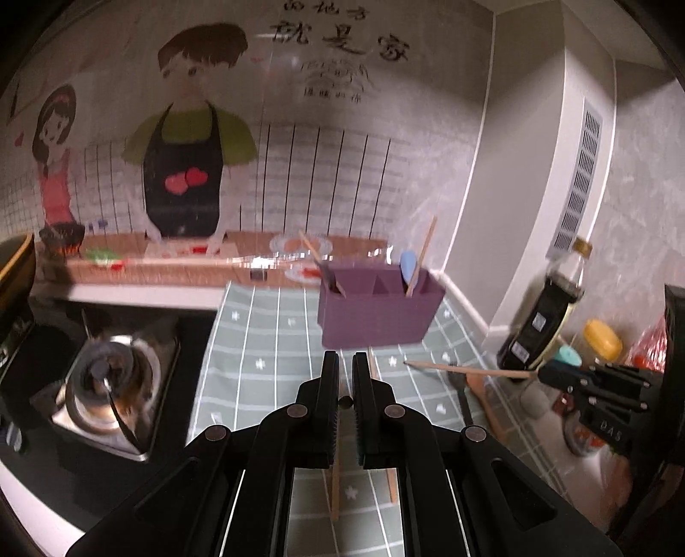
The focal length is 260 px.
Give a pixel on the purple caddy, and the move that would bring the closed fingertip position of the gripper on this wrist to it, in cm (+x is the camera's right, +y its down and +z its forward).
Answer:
(377, 313), offset (4.8, -0.2, 24.3)

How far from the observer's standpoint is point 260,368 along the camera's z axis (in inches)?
13.58

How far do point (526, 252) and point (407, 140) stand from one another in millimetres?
274

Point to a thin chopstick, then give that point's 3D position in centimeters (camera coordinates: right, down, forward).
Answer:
(335, 484), at (-0.9, 20.7, 22.5)

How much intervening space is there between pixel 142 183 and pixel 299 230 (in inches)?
12.72

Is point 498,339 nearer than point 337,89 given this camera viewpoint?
No

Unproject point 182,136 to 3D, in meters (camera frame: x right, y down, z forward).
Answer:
(-0.272, -0.259, 0.326)

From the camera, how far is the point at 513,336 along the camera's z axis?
0.42 meters

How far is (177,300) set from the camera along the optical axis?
16.89 inches

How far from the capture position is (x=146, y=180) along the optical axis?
0.35m

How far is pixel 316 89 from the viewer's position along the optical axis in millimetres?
330

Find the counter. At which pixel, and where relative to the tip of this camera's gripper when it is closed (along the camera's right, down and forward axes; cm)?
[274, 343], offset (-10.6, 4.7, 26.2)

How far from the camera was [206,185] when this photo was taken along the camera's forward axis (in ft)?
1.27

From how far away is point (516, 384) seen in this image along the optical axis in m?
0.37

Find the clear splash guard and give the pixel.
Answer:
(274, 257)

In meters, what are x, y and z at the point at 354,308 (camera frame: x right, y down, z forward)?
(0.015, 0.025, 0.359)

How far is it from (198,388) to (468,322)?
0.46 m

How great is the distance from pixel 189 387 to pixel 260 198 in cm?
32.1

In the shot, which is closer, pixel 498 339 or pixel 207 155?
pixel 207 155

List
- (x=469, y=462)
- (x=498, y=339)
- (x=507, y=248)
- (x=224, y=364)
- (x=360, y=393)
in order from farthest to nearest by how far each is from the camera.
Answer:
(x=498, y=339)
(x=507, y=248)
(x=224, y=364)
(x=360, y=393)
(x=469, y=462)

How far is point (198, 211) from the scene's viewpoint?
40.8 centimetres
